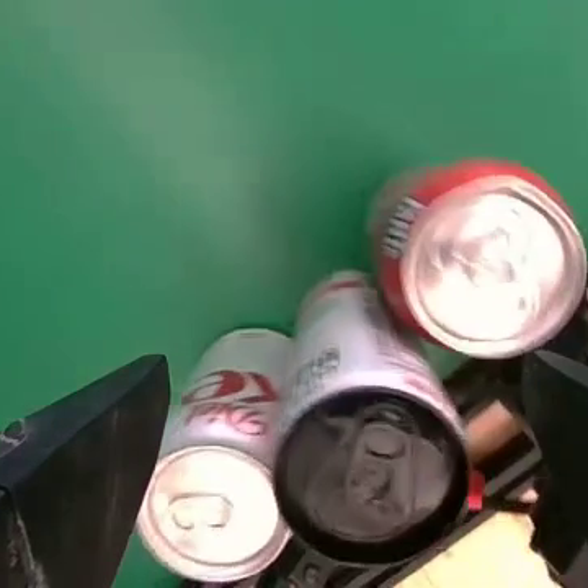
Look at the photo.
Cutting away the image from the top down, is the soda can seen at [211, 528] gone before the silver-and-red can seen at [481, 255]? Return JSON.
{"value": "no"}
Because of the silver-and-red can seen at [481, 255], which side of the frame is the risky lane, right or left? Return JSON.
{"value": "right"}
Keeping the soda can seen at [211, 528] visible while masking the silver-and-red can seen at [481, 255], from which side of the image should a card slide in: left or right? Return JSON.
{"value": "right"}
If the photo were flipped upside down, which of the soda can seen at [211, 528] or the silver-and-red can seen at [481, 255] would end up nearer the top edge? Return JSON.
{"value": "the soda can"}
